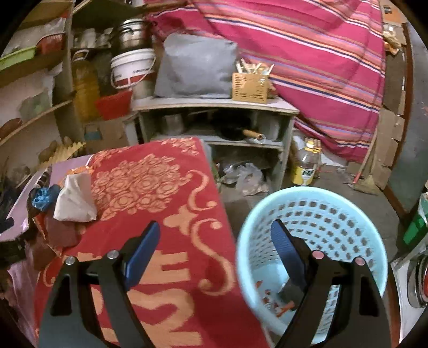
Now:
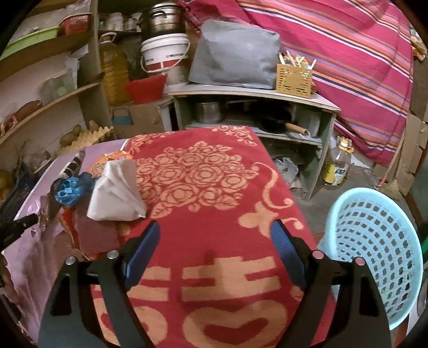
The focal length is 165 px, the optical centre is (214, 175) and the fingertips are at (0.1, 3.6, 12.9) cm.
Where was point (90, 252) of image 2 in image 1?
[56, 246]
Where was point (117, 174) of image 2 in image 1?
[74, 185]
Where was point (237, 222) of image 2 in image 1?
[162, 223]
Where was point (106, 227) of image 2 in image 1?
[67, 227]
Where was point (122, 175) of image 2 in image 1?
[78, 186]
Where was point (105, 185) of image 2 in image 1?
[65, 194]
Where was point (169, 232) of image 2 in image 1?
[112, 230]
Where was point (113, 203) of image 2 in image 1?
[71, 208]
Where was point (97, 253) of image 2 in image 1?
[62, 247]
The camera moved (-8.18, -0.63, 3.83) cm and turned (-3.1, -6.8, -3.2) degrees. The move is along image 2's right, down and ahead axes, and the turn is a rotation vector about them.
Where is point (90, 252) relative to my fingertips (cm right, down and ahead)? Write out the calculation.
In image 1: (56, 246)
Lens distortion: too large to triangulate
Depth ~ 14.6 cm
Right of the camera ~ -15.6 cm
Down from the camera ~ 9.6 cm
From the fingertips = (right, down, depth) - fingertips = (-15.6, 9.6, 14.6) - (0.1, 3.6, 12.9) = (-15.7, 6.0, 1.7) cm
Between the fingers? no
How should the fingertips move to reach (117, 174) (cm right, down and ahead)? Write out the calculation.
In image 1: (74, 185)
Lens distortion: too large to triangulate
Depth ~ 18.5 cm
Right of the camera ~ -12.4 cm
Down from the camera ~ -0.1 cm
From the fingertips = (right, down, depth) - fingertips = (-12.4, -0.1, 18.5) - (0.1, 3.6, 12.9) = (-12.5, -3.7, 5.6) cm
Between the fingers? no
